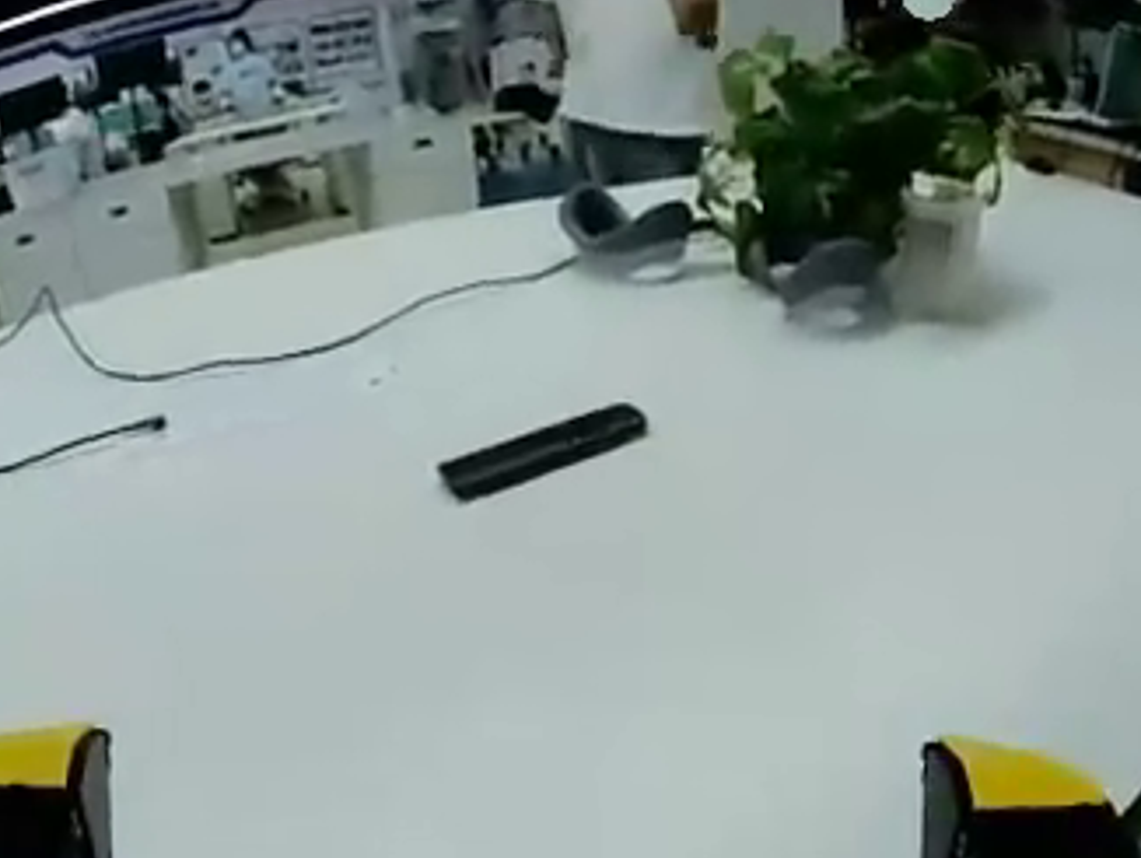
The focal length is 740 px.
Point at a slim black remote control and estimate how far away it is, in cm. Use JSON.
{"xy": [540, 453], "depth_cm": 49.5}
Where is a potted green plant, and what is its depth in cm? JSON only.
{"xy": [866, 159], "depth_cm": 65.8}
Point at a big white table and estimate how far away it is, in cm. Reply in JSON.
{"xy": [418, 702], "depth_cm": 32.1}
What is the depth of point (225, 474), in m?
0.52
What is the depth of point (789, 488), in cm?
44.1
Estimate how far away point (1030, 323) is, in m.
0.61
